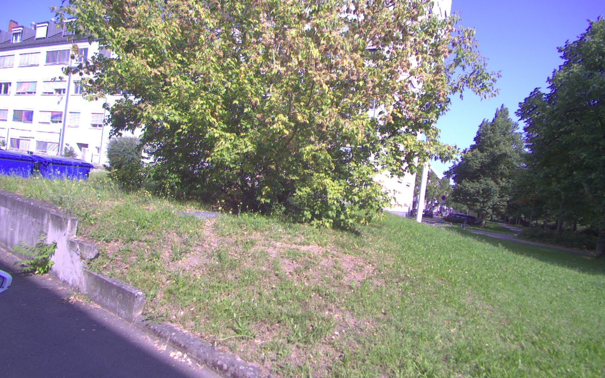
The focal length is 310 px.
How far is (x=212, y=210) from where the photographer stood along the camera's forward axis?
654 centimetres

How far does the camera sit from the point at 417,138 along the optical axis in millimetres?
7619

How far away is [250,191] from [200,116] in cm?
231

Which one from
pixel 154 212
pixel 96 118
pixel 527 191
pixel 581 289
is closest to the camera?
pixel 154 212

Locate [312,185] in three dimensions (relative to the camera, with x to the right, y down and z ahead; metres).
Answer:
(0.17, -0.23, 6.13)

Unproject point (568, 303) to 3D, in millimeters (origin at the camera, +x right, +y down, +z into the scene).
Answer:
(4087, 1580, 4798)

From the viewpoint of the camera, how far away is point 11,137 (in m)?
35.2

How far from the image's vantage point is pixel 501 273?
5848 millimetres

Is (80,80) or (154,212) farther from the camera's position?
(80,80)

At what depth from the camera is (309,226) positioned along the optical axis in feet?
21.6

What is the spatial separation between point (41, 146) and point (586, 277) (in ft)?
143

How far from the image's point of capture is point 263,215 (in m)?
6.76

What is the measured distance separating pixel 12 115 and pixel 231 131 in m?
42.9

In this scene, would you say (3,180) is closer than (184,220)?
No

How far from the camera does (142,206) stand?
19.0 ft

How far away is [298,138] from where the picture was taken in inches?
211

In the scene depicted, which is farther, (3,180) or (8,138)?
(8,138)

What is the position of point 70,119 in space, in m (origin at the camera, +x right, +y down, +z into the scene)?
(-23.35, -7.47, 31.06)

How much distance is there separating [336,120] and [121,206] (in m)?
3.79

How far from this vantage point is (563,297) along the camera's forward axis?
510 cm

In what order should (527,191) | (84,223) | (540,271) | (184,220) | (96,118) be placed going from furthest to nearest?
1. (96,118)
2. (527,191)
3. (540,271)
4. (184,220)
5. (84,223)

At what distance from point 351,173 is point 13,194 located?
647 cm

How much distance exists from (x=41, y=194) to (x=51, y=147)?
35.3 meters
